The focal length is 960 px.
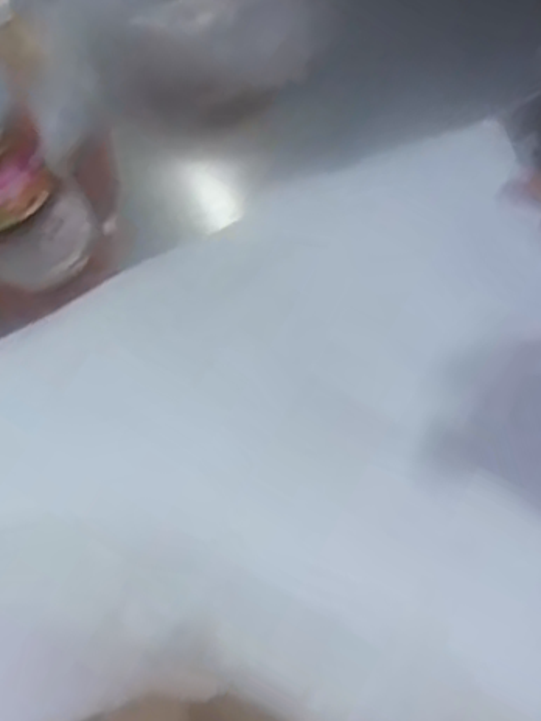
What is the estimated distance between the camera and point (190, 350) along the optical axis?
75.6cm

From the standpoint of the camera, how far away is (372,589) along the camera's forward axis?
0.697m

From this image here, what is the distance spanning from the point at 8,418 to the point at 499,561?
378 millimetres

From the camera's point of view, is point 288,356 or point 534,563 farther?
point 288,356

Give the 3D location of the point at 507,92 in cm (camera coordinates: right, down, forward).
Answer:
(43.6, -49.2, 174.8)

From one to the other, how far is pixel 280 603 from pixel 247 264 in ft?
0.899

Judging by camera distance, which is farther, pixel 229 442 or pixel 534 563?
pixel 229 442

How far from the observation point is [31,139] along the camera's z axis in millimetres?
744

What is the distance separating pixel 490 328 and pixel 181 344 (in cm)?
24.9

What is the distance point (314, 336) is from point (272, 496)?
132 millimetres

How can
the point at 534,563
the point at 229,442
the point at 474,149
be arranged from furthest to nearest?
the point at 474,149 > the point at 229,442 > the point at 534,563

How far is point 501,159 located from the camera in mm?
834

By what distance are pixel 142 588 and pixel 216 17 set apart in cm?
47.0

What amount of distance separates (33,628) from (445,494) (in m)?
0.310

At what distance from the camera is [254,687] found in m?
0.684

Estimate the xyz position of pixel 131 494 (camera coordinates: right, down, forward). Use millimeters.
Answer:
(-105, 102, 734)

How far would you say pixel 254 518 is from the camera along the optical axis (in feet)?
2.391

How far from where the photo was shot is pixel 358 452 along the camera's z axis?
721 millimetres

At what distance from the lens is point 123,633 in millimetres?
704

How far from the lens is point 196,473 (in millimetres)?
739

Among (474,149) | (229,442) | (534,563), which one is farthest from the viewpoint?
(474,149)

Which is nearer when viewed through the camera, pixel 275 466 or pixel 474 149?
pixel 275 466

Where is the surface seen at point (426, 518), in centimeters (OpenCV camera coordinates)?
(11.4, 11.5, 69.7)
